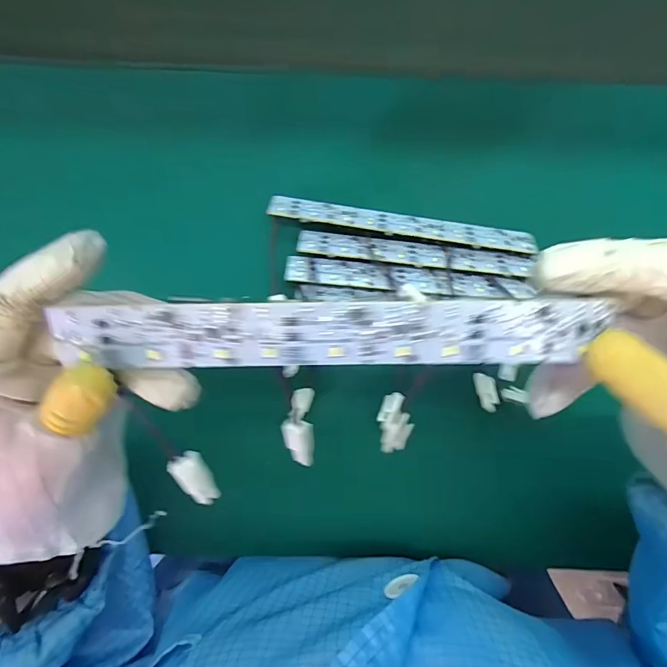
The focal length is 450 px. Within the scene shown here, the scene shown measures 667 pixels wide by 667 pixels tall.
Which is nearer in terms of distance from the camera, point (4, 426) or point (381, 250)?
point (4, 426)

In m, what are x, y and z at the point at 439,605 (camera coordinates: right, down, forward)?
(0.052, 0.133, 0.220)

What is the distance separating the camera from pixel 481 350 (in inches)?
6.37

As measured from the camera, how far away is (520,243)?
1.068 ft

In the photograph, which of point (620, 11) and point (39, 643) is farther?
point (620, 11)

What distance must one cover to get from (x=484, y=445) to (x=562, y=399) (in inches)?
6.67

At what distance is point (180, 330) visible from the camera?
0.155 metres

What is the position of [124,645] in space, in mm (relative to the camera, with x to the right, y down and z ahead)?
(-129, 192, 278)

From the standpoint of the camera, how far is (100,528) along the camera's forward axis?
0.696ft

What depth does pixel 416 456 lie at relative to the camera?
34.0 cm

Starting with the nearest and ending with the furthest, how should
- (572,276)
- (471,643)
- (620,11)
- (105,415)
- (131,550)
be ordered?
(572,276) < (105,415) < (471,643) < (131,550) < (620,11)

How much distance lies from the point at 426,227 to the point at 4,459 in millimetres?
280

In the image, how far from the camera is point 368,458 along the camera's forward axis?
33.3cm

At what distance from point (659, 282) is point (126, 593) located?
0.327m

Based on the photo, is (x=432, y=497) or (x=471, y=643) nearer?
(x=471, y=643)

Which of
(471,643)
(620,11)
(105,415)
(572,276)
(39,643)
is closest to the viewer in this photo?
(572,276)

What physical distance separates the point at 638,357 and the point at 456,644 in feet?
0.478

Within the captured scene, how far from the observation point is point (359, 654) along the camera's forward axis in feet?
0.584

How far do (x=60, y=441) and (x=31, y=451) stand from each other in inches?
0.45

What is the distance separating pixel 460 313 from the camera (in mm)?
156

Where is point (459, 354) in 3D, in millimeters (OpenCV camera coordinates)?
(45, 8, 162)

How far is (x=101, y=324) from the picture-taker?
6.07 inches

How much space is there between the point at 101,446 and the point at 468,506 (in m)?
0.257
